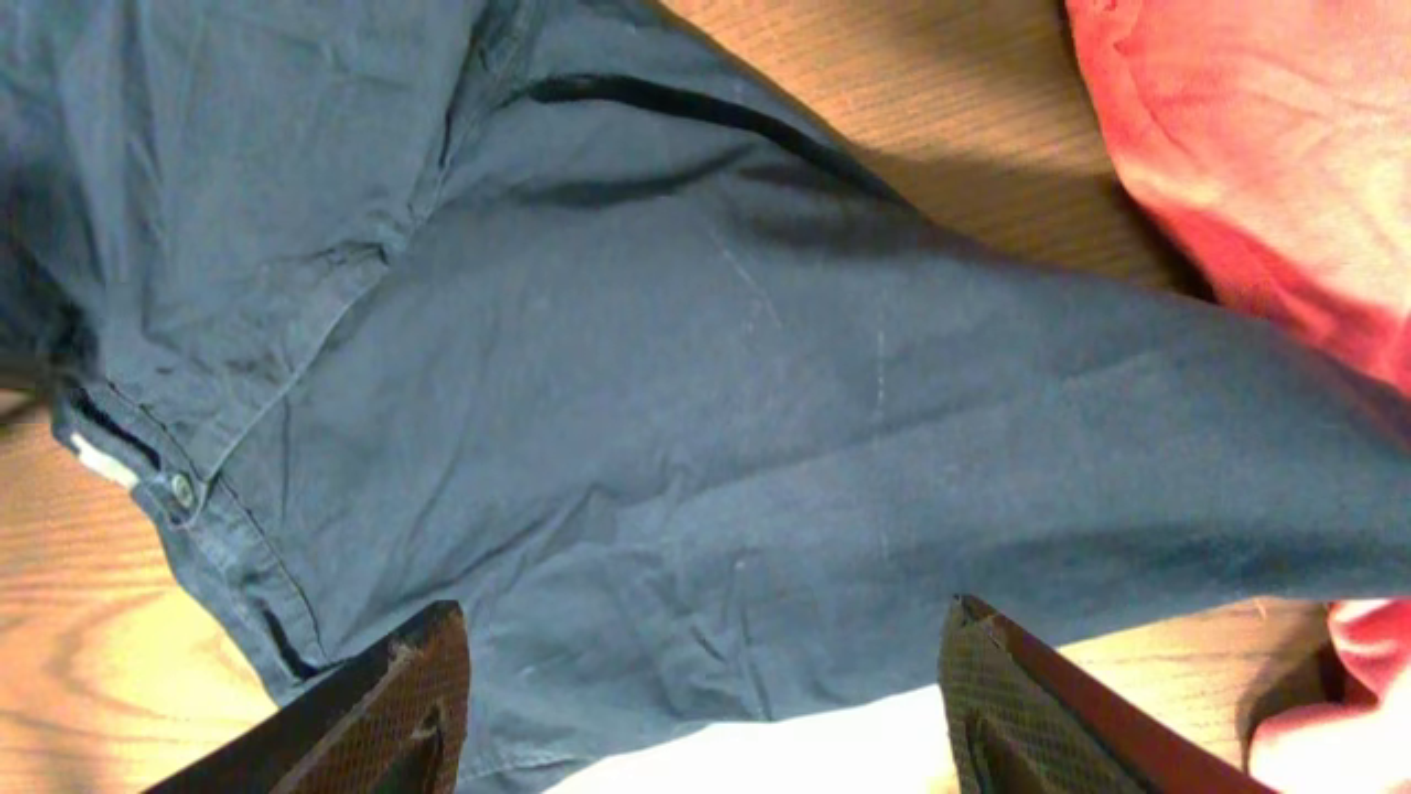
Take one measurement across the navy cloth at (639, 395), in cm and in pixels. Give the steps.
Actual size: about 53.2 cm
Endpoints: (60, 395), (1390, 395)
Apparent size = 1390 - 60 = 1330 px
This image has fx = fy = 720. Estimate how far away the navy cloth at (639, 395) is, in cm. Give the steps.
Depth = focal length * actual size / apparent size = 720 * 53.2 / 1330 = 28.8 cm
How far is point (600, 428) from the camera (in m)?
0.290
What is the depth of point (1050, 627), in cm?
23.2
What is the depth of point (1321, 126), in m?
0.204
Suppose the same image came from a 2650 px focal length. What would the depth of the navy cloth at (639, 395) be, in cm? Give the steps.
Depth = focal length * actual size / apparent size = 2650 * 53.2 / 1330 = 106.0 cm
